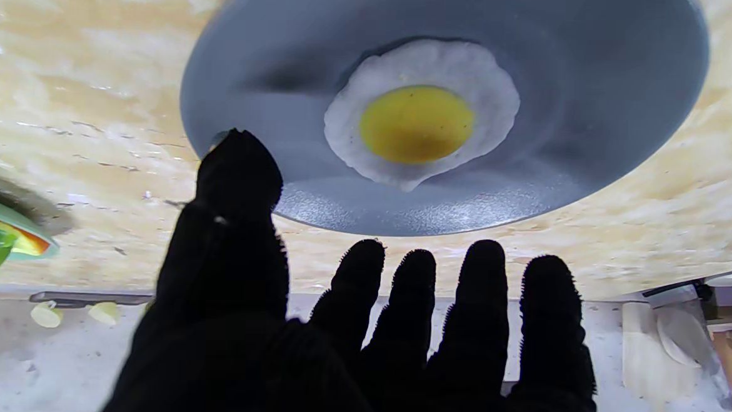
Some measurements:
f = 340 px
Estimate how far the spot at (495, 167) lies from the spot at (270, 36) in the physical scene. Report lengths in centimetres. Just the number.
12.2

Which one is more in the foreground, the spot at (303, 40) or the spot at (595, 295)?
spot at (303, 40)

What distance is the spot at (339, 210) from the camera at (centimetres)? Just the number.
20.2

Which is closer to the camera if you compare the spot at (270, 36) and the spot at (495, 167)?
spot at (270, 36)

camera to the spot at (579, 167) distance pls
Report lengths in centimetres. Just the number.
15.8

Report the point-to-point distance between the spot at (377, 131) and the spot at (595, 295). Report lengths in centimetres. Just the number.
58.5

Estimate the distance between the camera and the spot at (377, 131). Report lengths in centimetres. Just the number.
14.1

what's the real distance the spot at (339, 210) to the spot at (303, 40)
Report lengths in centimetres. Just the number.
11.2

